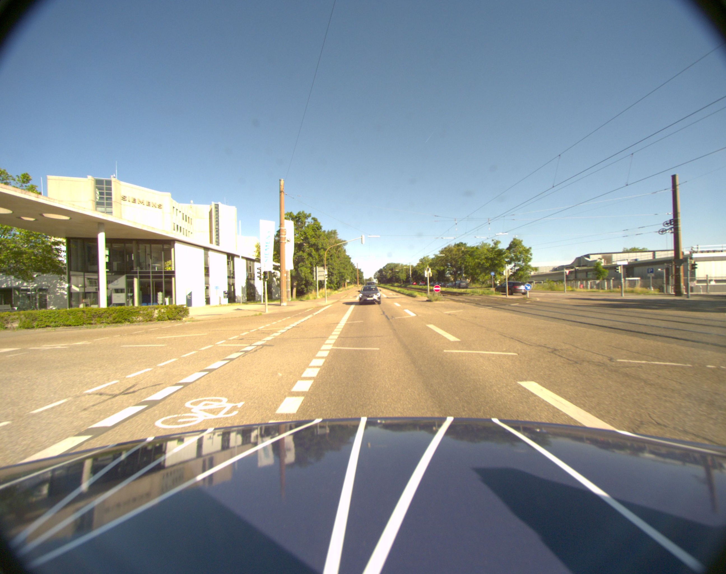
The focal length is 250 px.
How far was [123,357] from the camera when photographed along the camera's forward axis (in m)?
7.00

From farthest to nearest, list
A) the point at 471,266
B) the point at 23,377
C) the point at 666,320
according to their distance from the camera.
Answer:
the point at 471,266 > the point at 666,320 > the point at 23,377

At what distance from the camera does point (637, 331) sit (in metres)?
8.23

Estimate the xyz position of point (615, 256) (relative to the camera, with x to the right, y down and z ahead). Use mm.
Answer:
(62598, -8237, 63570)

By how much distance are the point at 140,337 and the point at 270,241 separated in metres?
21.9

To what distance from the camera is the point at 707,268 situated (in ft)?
123

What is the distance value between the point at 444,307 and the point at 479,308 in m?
2.29

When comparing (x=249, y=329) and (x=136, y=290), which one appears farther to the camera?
(x=136, y=290)

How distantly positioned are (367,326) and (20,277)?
142 feet

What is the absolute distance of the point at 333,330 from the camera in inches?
390

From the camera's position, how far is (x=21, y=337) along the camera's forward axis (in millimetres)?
11414

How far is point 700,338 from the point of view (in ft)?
23.5

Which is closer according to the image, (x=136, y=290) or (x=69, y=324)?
(x=69, y=324)

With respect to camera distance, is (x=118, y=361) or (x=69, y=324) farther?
(x=69, y=324)

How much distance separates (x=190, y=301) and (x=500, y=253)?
55.0 m

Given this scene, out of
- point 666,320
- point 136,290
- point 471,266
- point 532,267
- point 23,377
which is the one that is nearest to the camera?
point 23,377

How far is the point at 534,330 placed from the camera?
8.79m

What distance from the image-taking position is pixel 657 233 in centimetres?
2335

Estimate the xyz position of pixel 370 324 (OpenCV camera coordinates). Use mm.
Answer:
(254, 1498, 11204)

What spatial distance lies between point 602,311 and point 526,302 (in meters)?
6.31

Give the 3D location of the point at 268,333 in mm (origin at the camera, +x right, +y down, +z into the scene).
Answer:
(-3716, 1681, 9892)

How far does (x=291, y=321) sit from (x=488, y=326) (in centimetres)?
922

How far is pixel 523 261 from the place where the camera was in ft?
159
